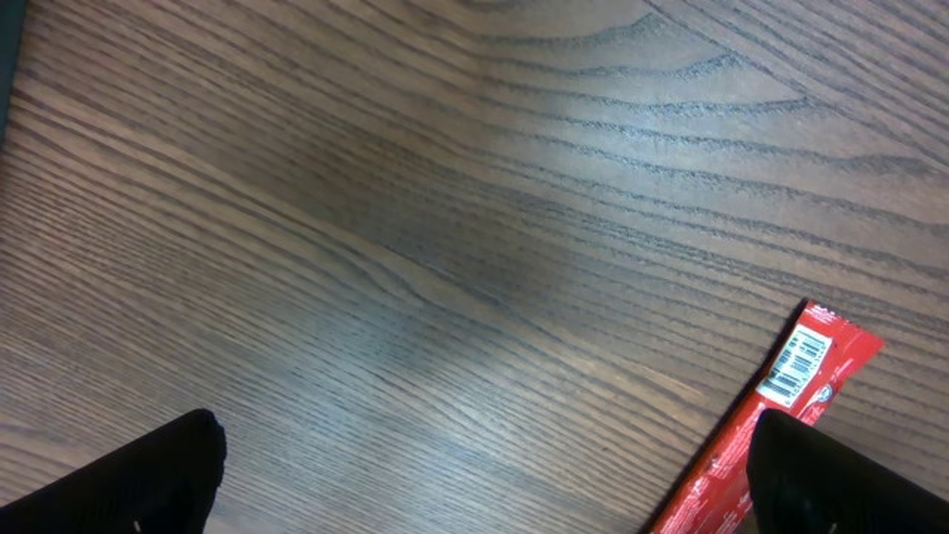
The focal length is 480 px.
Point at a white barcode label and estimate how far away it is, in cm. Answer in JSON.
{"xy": [802, 355], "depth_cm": 20.1}
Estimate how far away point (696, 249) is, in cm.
19.2
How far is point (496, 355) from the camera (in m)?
0.209
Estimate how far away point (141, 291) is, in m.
0.209
